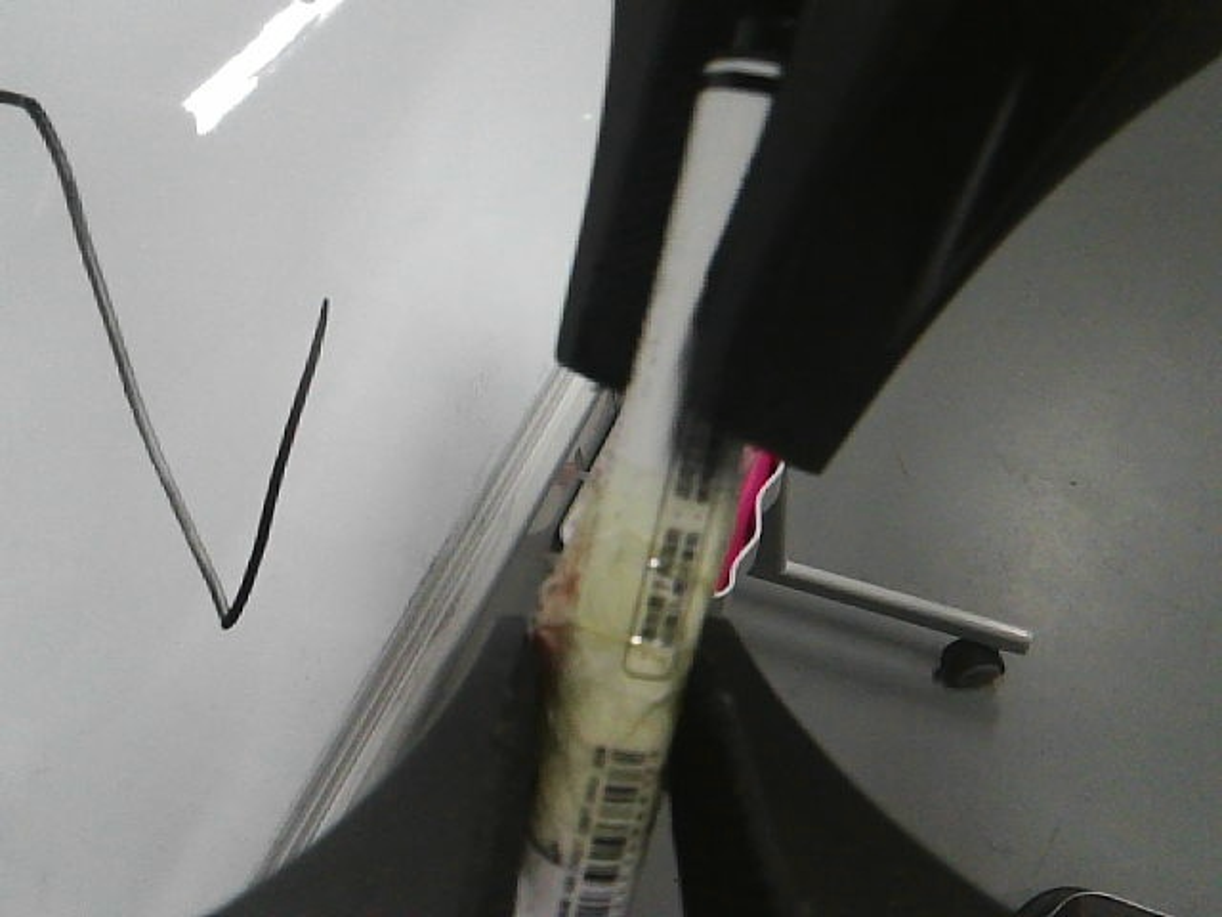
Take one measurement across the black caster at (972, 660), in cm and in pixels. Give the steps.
Physical span ~ 5.6 cm
Edge pixels: (963, 689), (979, 642)
Span in pixels = sqrt((979 - 963)**2 + (689 - 642)**2) = 50 px
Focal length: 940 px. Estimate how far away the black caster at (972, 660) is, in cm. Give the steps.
Depth = focal length * physical span / span in pixels = 940 * 5.6 / 50 = 105.3 cm
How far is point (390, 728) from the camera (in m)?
0.243
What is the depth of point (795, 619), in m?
1.106
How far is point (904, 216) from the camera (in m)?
0.097
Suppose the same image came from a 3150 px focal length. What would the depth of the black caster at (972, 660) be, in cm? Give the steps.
Depth = focal length * physical span / span in pixels = 3150 * 5.6 / 50 = 352.8 cm
